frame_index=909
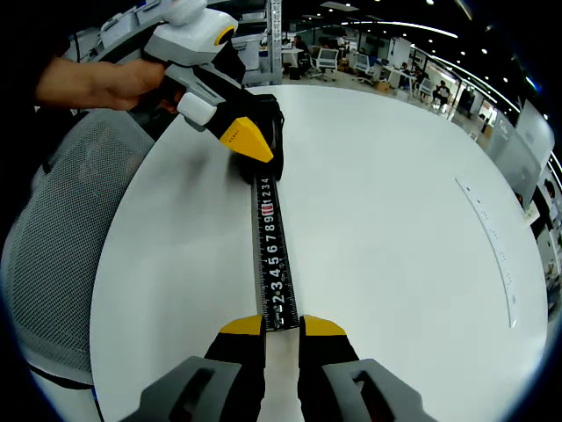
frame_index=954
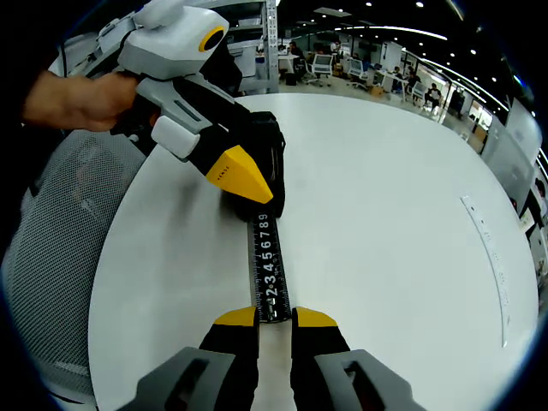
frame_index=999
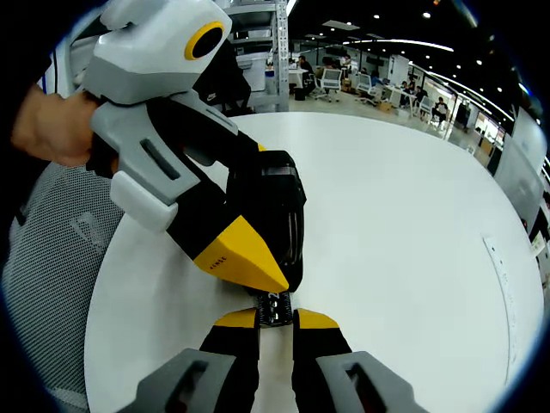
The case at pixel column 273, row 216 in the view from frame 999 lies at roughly 9.6 cm from the camera.
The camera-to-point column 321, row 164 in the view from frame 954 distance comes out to 23.2 cm.
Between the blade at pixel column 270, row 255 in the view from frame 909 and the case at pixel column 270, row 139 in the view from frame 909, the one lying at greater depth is the case.
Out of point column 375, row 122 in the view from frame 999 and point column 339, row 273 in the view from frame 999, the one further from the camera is point column 375, row 122 in the view from frame 999.
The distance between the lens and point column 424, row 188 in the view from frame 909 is 21.2 cm.
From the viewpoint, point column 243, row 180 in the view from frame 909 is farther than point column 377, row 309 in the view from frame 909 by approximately 7.9 cm.
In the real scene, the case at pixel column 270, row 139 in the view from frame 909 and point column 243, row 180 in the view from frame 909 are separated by 6.0 cm, point to point.
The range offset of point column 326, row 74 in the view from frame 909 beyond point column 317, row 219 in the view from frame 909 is 299.8 cm.
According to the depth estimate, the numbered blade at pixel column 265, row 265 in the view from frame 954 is 12.7 cm from the camera.
